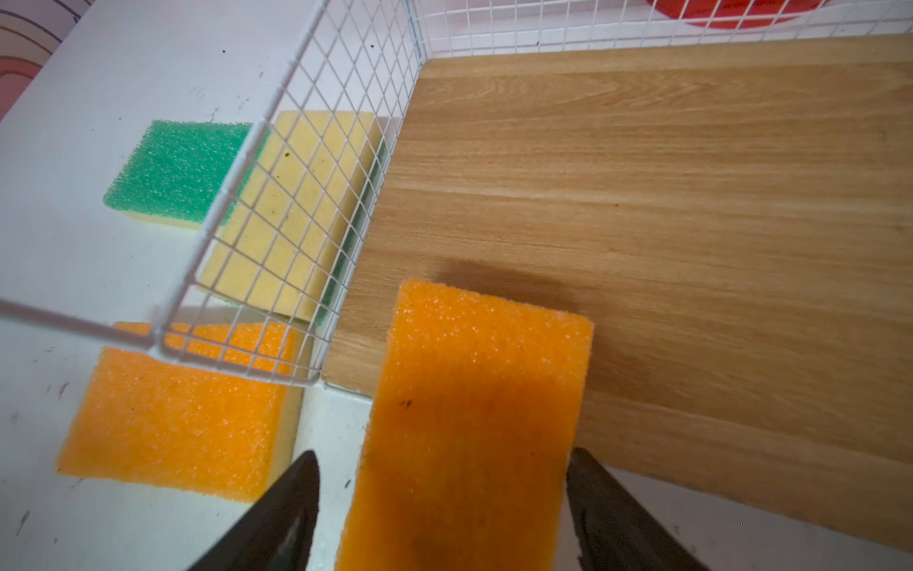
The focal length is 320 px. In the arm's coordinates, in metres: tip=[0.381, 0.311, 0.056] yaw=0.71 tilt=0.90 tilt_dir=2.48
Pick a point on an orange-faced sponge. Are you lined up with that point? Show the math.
Orange-faced sponge: at (480, 387)
Spot straight below the gripper: (441, 463)
Error right in the picture ≈ 0.014 m
Error up in the picture ≈ 0.021 m
Picture right, in the arm's axes = (cos(yaw), sin(yaw)) = (cos(0.71), sin(0.71)) = (0.758, 0.652)
Picture up, in the arm's axes = (-sin(yaw), cos(yaw)) = (-0.652, 0.758)
Move = error right · picture right + error up · picture up = 0.014 · (0.758, 0.652) + 0.021 · (-0.652, 0.758) = (-0.003, 0.025) m
New position = tip + move = (0.381, 0.311) + (-0.003, 0.025) = (0.378, 0.336) m
Length of the move = √((-0.003)² + 0.025²) = 0.025 m
Lined up (within 0.02 m)? 0.025 ≥ 0.02, so no
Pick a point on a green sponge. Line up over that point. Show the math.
Green sponge: at (166, 185)
Spot straight below the gripper: (441, 463)
Error right in the picture ≈ -0.182 m
Error up in the picture ≈ 0.147 m
Picture right, in the arm's axes = (cos(yaw), sin(yaw)) = (cos(0.71), sin(0.71)) = (0.758, 0.652)
Picture up, in the arm's axes = (-sin(yaw), cos(yaw)) = (-0.652, 0.758)
Move = error right · picture right + error up · picture up = -0.182 · (0.758, 0.652) + 0.147 · (-0.652, 0.758) = (-0.234, -0.007) m
New position = tip + move = (0.381, 0.311) + (-0.234, -0.007) = (0.147, 0.304) m
Length of the move = √((-0.234)² + (-0.007)²) = 0.234 m
Lined up to begin with (within 0.02 m)? 0.234 ≥ 0.02, so no
